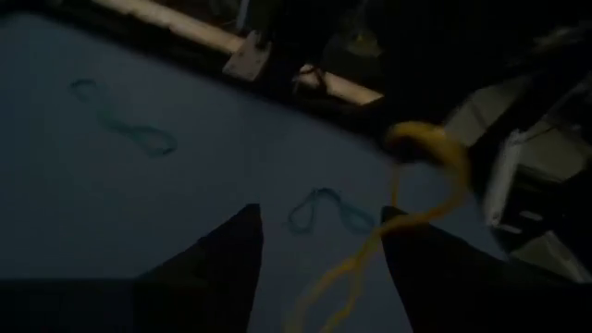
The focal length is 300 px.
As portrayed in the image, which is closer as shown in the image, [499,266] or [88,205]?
[499,266]

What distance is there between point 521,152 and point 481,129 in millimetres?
66

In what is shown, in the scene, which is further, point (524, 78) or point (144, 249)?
point (524, 78)

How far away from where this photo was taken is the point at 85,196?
0.257 m

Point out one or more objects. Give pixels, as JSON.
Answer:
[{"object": "yellow band", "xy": [421, 176]}]

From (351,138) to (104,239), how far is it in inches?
13.92

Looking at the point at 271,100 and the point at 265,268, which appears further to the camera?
the point at 271,100

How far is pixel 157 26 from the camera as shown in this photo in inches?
19.00

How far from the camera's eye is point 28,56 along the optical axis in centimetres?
35.4

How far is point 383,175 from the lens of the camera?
1.418ft

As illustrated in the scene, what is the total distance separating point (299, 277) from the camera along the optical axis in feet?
0.893

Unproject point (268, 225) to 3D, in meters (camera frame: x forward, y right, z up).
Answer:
(0.302, -0.030, -0.056)

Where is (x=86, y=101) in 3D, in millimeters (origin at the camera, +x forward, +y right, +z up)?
(336, -240, 77)

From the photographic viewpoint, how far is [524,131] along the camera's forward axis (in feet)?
1.490

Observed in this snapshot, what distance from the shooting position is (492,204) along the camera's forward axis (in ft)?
1.474

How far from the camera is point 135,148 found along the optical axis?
1.024 feet

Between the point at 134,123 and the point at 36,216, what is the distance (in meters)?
0.140
